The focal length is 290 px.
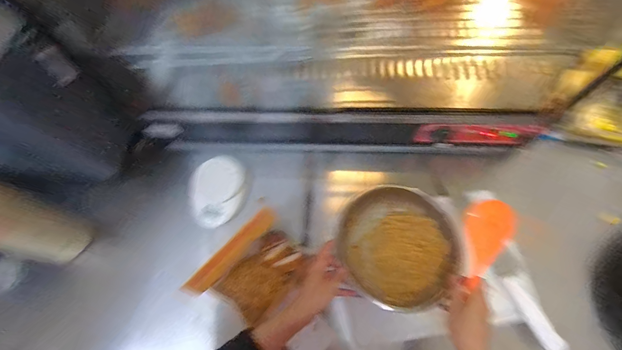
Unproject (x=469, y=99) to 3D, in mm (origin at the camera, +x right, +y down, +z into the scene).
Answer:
(316, -151, 584)

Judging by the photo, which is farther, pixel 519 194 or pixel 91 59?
pixel 519 194

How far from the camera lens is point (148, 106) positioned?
2.195 ft

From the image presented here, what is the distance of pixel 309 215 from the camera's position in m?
0.621

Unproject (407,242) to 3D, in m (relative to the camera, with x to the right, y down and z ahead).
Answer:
(0.175, 0.122, 0.533)

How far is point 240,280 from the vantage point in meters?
0.544

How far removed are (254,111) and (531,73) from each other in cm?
57.3

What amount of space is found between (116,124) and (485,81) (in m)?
0.822

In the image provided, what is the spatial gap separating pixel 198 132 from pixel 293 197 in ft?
0.838

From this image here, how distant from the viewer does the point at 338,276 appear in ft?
1.530

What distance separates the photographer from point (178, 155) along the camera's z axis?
69.4cm

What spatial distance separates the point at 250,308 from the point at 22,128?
527 mm

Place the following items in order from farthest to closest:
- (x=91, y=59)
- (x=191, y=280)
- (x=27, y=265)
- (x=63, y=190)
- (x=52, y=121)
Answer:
(x=63, y=190), (x=27, y=265), (x=52, y=121), (x=91, y=59), (x=191, y=280)

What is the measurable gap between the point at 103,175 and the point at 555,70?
3.507 feet

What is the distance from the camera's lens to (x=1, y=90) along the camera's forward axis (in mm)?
431

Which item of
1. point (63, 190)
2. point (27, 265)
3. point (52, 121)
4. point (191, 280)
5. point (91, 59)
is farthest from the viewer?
point (63, 190)

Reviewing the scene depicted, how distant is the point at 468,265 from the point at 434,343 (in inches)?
10.18

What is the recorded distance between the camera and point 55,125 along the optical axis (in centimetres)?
57.4

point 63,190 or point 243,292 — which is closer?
point 243,292

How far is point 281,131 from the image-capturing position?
0.663 metres

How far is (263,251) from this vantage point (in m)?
0.570

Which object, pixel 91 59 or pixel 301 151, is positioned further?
pixel 301 151

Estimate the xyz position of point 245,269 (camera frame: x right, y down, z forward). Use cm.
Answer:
(-12.4, 17.8, 55.3)
